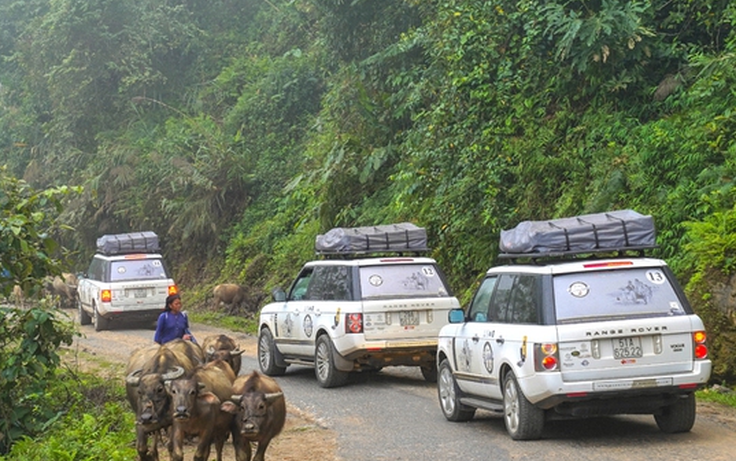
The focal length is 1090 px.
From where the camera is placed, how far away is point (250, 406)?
9116mm

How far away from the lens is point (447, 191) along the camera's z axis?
22505mm

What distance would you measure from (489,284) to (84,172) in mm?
31961

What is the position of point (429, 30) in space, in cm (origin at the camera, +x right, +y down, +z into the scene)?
(134, -433, 2389)

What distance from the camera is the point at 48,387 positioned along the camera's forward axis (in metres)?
15.0

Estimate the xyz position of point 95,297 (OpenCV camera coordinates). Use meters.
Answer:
(-6.80, 1.66, 27.13)

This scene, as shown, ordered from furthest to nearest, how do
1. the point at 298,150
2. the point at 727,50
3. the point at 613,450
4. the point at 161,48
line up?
1. the point at 161,48
2. the point at 298,150
3. the point at 727,50
4. the point at 613,450

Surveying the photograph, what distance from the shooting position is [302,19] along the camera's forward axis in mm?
37868

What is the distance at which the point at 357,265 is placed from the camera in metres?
15.7

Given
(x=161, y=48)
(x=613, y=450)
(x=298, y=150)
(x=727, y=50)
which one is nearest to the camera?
(x=613, y=450)

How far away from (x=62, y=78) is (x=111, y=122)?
2603 mm

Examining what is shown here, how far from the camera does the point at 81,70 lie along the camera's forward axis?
41.6m

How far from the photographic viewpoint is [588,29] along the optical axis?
64.5 ft

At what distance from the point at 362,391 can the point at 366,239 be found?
2.34 metres

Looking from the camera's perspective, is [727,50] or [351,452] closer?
[351,452]

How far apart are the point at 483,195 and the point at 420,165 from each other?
2357 millimetres

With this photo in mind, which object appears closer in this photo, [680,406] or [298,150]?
[680,406]

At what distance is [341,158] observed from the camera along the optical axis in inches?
1110

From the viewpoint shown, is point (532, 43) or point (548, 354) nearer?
point (548, 354)

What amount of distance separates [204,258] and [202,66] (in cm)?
1087

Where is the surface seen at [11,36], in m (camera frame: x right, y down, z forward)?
(-16.86, -9.17, 51.59)

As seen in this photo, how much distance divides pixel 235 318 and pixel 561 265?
18.2 meters

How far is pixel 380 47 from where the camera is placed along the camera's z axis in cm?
2957
